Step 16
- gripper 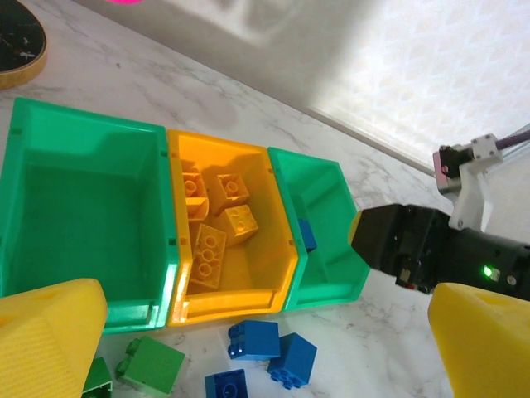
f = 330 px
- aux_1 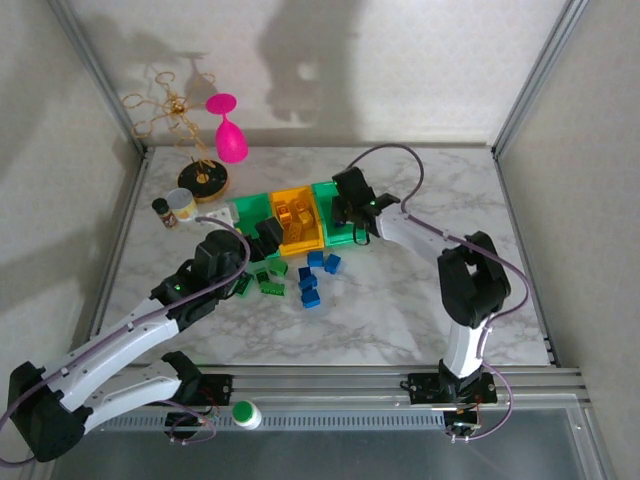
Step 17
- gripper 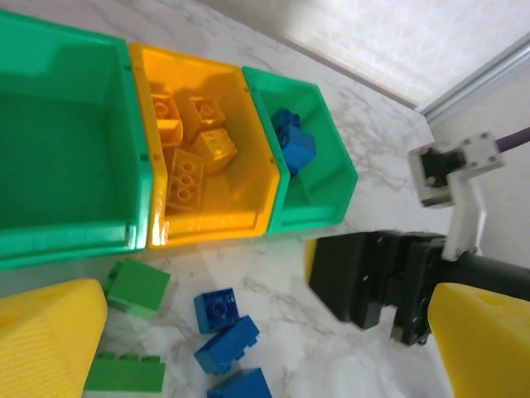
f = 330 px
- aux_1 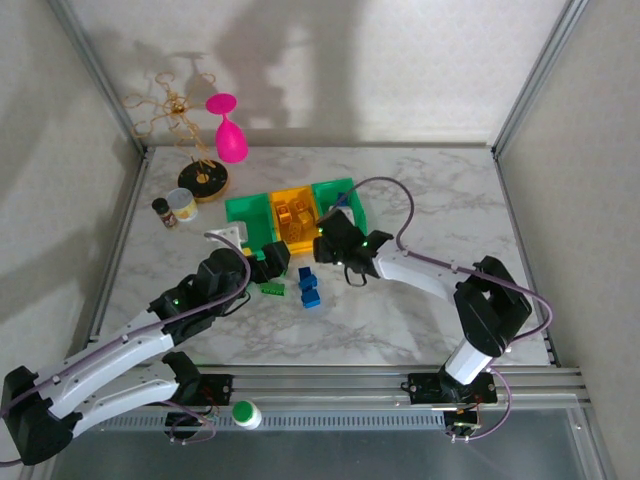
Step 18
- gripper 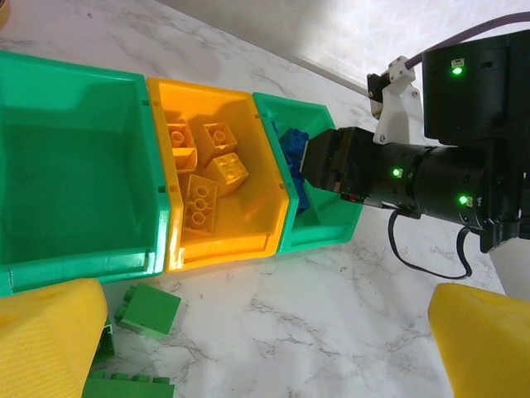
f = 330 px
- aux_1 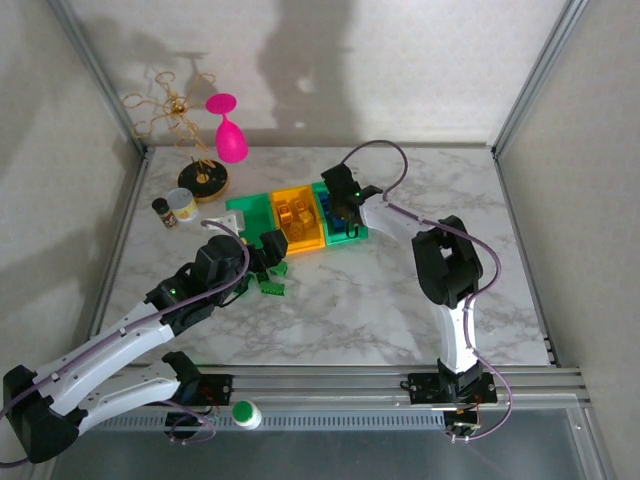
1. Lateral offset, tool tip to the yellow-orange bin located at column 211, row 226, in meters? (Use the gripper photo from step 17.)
left 0.051 meters
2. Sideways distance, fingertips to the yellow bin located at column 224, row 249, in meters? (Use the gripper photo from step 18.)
left 0.042 meters
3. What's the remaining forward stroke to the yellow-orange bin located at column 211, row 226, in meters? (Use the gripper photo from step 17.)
0.172 meters
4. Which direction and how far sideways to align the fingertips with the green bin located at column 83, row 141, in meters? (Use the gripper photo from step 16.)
left 0.169 meters
